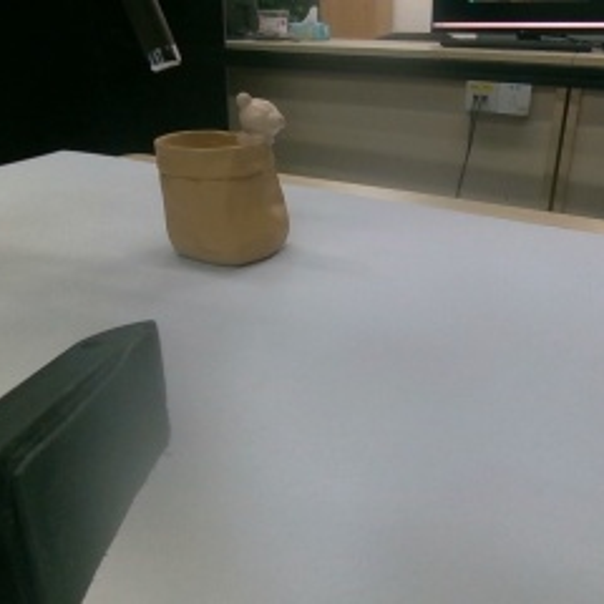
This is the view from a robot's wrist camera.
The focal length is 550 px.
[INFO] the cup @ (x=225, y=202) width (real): 7.6 cm.
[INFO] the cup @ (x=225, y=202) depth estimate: 34.5 cm.
